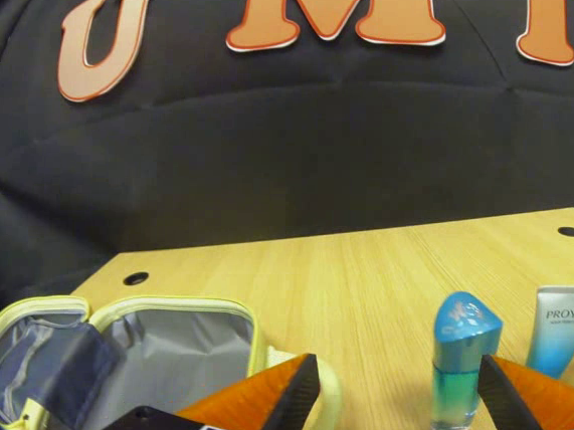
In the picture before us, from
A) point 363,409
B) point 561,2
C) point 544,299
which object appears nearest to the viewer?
point 544,299

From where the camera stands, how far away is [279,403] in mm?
100

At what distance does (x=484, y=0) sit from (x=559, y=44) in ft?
0.676

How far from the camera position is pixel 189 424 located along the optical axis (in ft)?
0.254

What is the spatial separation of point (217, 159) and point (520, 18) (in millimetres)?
675

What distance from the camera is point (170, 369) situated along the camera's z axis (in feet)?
1.044

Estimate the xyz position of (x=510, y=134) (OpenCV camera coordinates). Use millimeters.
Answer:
(440, -199, 520)

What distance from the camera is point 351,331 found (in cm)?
35.8

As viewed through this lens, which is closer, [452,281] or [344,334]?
[344,334]

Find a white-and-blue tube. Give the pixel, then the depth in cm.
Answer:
(564, 329), 14.9 cm

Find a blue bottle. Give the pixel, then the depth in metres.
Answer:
(458, 364), 0.138 metres

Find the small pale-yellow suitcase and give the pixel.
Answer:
[107,354]

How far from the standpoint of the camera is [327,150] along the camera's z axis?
582 millimetres

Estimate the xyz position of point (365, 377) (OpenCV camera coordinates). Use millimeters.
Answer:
(66, 186, 280)

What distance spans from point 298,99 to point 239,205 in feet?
0.842

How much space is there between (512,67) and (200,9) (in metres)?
0.612

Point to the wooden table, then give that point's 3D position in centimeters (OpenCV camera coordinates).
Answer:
(378, 278), at (13.6, 11.1, 46.5)

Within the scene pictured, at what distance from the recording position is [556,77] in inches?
17.31

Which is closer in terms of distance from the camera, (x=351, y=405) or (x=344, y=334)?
(x=351, y=405)

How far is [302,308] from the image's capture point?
0.429 m

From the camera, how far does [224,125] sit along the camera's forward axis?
1.884 feet
